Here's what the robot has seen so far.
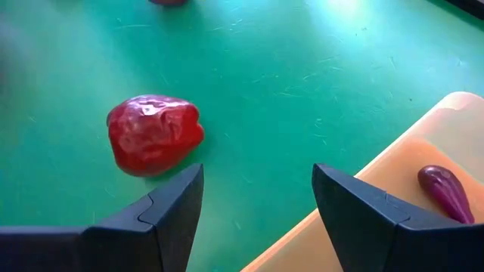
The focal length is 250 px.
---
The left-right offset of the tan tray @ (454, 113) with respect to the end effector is 22.2 cm to the right.
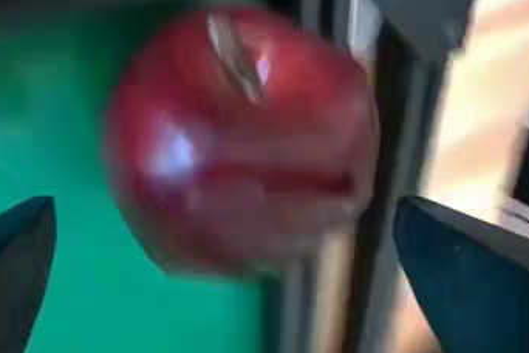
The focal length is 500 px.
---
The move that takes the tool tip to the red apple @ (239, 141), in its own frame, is 0.0 cm to the left, 1.6 cm up and 1.2 cm forward.
